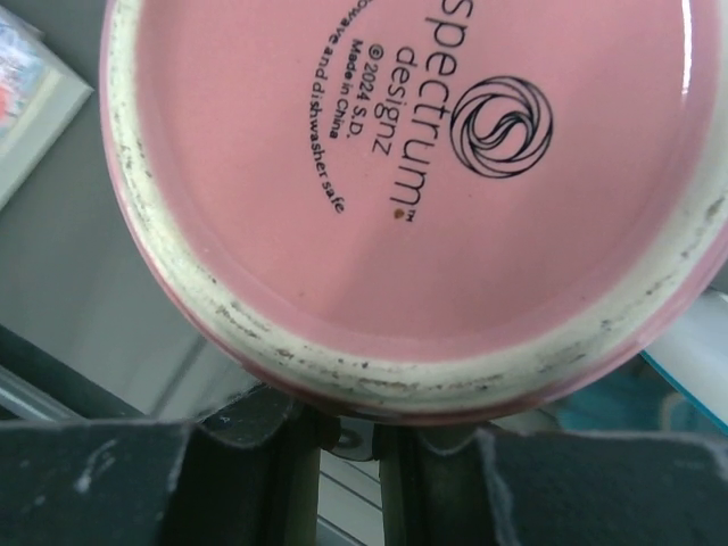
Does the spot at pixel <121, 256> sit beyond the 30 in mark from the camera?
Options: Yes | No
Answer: No
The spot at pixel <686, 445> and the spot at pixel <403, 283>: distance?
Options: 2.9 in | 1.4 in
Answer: 1.4 in
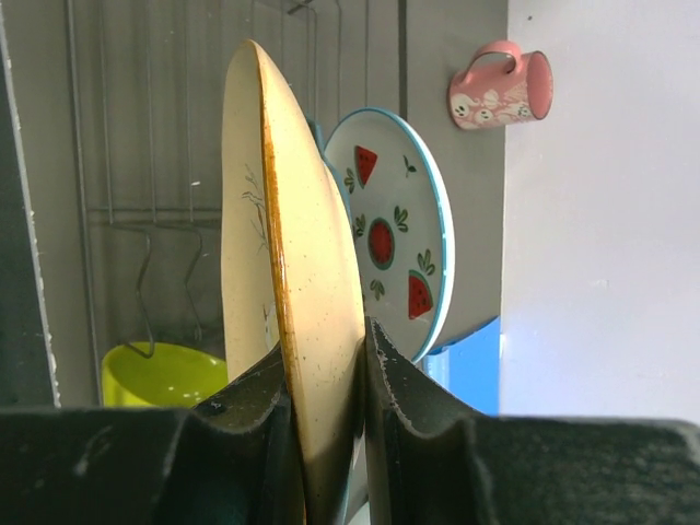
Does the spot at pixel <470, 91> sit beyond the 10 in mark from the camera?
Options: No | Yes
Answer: Yes
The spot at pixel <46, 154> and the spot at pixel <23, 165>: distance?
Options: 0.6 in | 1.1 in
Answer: 0.6 in
